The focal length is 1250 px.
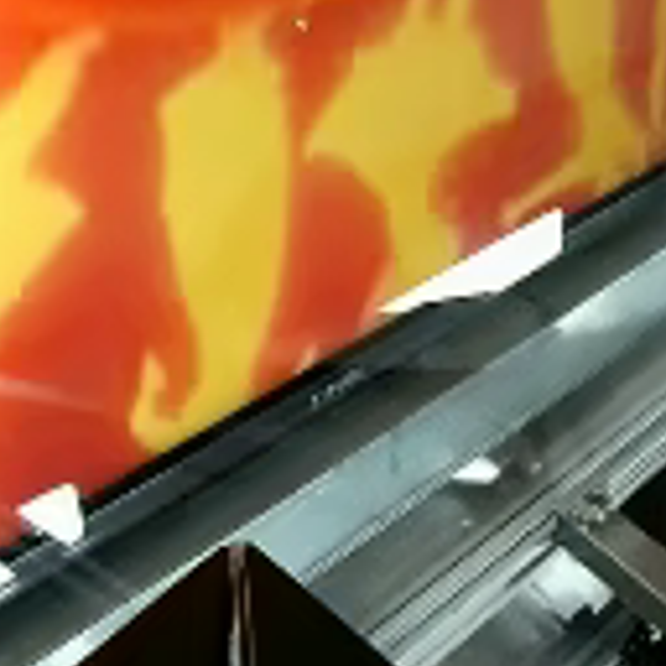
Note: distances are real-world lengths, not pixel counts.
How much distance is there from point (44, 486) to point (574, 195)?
11.07 inches

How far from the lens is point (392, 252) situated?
45.6 centimetres

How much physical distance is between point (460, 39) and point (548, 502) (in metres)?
0.237

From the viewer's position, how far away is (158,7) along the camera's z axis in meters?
0.337

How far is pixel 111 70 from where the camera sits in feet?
1.089

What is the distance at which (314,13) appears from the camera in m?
0.383

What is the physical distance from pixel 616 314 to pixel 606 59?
12.2cm

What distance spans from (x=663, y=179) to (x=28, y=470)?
365 mm

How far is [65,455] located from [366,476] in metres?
0.144

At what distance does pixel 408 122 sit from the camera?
0.438 m

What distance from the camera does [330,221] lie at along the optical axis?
42.3cm

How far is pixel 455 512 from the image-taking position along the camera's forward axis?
536mm

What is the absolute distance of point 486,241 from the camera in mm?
502

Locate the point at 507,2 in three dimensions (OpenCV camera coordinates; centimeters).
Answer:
(6.1, -11.7, 45.7)

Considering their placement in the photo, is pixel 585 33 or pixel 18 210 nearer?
pixel 18 210

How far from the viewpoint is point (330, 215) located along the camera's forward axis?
1.383 feet

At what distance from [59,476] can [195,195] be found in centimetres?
9.2

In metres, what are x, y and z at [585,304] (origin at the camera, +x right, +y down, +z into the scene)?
(0.110, -0.012, 0.561)

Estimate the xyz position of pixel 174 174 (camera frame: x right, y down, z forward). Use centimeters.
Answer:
(-4.6, -4.6, 36.1)

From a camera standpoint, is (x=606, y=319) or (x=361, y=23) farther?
(x=606, y=319)

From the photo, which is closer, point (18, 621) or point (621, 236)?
point (18, 621)
